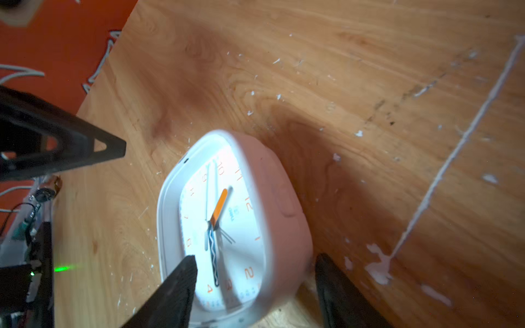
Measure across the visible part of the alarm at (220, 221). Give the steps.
Actual span ≈ 10.5 cm
Opposite edges: (184, 155), (270, 310)
Span in the image = √((270 - 184)² + (310 - 155)²) = 177 px
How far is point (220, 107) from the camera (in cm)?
18.1
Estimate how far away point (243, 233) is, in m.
0.113
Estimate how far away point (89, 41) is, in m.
0.402
